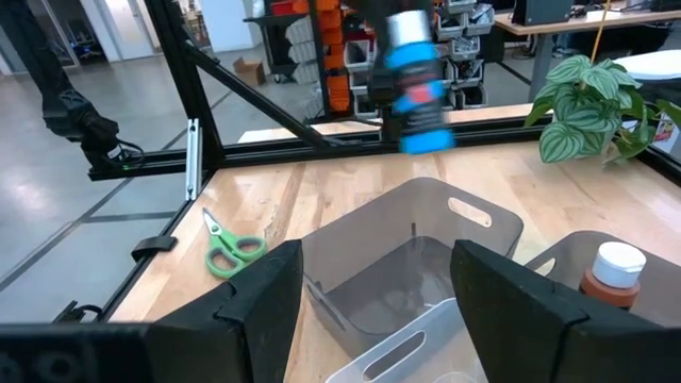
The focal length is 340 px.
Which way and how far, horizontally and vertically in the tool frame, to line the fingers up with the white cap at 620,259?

right by 18.2 centimeters and down by 6.9 centimeters

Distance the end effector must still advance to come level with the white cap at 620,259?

~10.7 centimeters

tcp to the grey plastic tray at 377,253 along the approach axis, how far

~26.6 centimeters

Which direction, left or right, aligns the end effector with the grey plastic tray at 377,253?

right

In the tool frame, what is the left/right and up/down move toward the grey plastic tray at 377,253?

right by 3.3 centimeters and down by 15.8 centimeters

